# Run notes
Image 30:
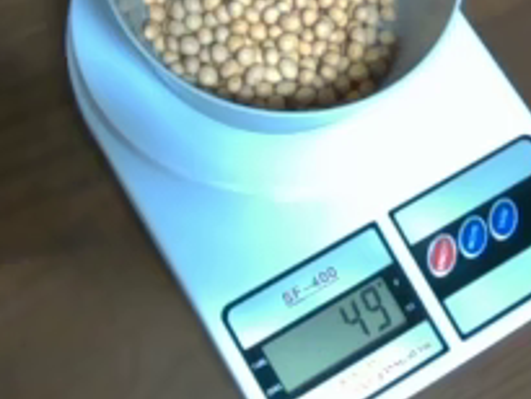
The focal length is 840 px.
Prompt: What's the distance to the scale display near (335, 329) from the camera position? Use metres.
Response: 0.305

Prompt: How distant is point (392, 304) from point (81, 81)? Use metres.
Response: 0.142

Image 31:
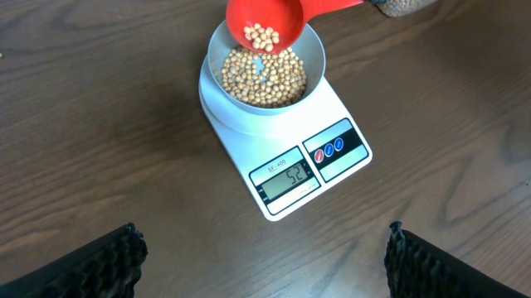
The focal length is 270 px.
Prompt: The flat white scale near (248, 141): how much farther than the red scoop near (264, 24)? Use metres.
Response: 0.076

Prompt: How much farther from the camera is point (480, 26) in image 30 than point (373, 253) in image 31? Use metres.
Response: 0.059

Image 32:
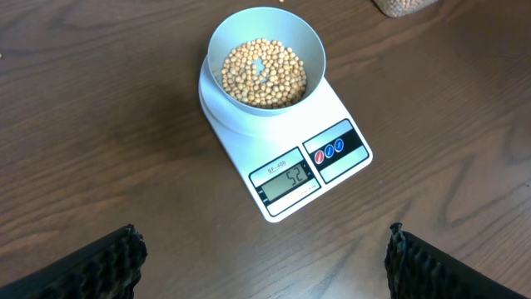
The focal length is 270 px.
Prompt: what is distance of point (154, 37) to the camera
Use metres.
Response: 0.359

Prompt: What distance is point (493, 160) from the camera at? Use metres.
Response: 0.355

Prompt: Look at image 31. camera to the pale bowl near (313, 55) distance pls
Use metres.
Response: 0.294

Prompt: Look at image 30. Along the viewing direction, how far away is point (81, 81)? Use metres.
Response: 0.316

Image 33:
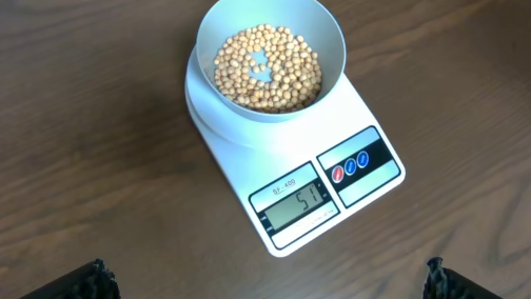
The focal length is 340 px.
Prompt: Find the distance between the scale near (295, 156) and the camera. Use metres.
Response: 0.311

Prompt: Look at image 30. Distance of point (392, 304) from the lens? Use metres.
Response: 0.310

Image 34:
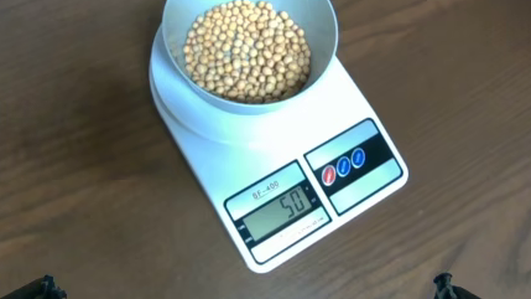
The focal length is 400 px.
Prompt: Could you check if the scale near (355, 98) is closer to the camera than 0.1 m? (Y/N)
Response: N

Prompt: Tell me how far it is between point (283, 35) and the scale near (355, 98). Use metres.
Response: 0.079

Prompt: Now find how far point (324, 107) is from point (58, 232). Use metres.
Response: 0.228

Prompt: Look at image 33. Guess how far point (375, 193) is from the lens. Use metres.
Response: 0.314

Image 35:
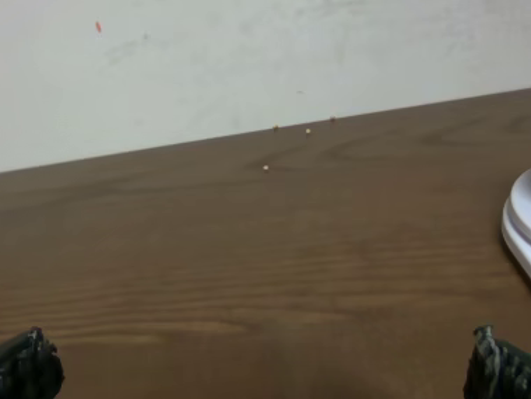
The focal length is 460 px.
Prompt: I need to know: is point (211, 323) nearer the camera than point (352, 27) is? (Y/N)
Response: Y

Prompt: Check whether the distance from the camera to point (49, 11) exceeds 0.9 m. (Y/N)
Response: N

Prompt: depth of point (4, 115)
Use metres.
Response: 0.597

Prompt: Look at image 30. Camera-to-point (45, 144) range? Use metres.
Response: 0.337

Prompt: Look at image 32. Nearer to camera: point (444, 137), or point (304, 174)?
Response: point (304, 174)

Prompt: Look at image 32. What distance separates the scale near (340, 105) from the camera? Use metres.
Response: 0.331

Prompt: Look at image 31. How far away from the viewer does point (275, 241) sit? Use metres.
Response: 0.303

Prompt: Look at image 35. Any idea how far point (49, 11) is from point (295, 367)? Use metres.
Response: 0.495

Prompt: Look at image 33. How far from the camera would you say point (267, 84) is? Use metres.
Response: 0.301

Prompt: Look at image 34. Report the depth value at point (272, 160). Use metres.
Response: 0.311

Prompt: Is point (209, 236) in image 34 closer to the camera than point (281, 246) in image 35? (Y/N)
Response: Y

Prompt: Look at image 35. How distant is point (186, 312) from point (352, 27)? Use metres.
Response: 0.394

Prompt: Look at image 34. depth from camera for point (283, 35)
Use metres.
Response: 0.314

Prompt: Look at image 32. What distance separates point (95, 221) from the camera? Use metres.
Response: 0.292

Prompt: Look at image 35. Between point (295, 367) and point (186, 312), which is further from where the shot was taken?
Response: point (186, 312)

